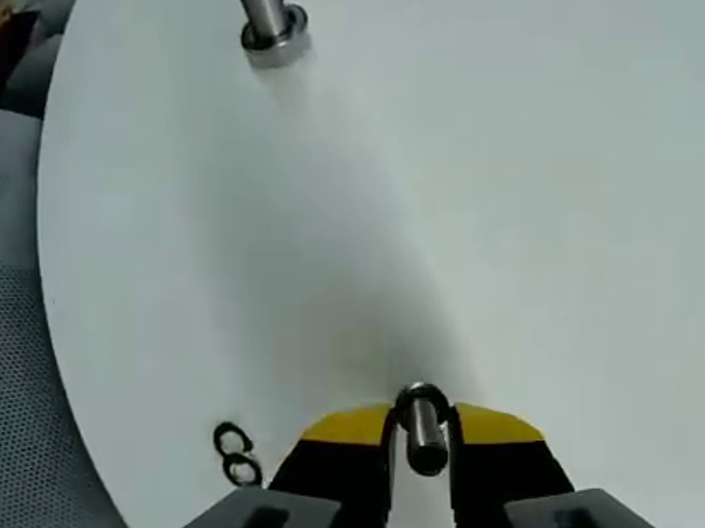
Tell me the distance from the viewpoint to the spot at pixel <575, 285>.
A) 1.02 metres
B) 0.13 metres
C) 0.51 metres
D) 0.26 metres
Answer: B)
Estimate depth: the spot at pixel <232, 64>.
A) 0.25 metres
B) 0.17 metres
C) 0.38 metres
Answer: B)
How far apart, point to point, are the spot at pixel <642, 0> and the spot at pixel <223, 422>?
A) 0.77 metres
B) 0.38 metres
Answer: B)
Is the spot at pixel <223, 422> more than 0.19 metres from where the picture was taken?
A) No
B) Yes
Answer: A)
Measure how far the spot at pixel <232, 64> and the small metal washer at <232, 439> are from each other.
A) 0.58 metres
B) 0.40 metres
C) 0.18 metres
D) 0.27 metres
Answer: C)
